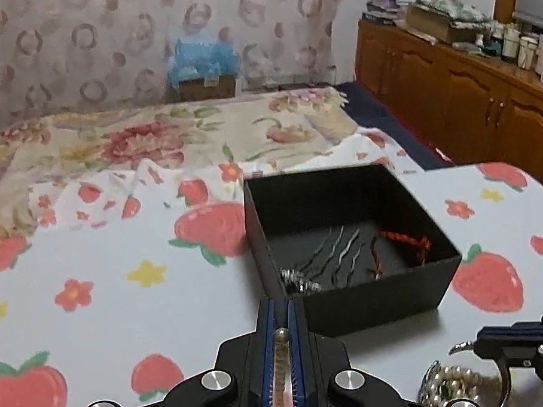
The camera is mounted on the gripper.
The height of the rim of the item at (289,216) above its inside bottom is 5.3 cm.
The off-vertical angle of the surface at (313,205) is 13°.
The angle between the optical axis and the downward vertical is 54°.
